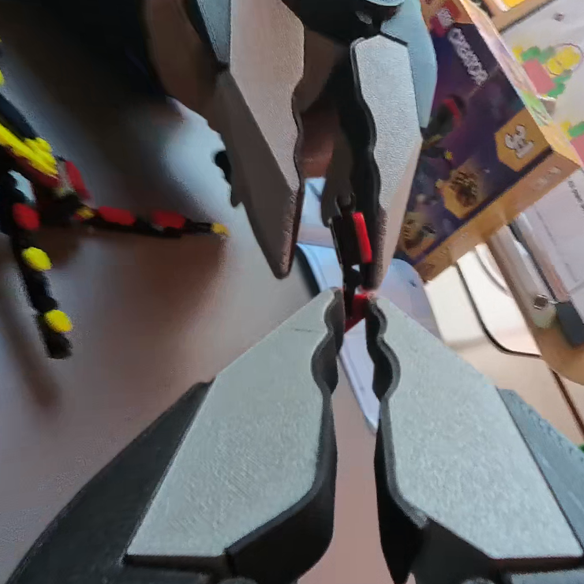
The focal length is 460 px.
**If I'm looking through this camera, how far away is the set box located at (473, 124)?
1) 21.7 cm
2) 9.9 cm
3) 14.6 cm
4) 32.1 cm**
4

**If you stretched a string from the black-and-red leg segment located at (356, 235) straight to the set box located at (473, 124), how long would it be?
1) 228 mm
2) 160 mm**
1

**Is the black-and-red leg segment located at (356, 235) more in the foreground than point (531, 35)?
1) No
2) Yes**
2

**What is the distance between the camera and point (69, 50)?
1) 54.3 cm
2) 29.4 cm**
2

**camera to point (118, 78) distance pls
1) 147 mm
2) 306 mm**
2

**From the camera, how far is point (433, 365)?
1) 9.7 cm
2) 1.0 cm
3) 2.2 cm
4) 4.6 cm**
1

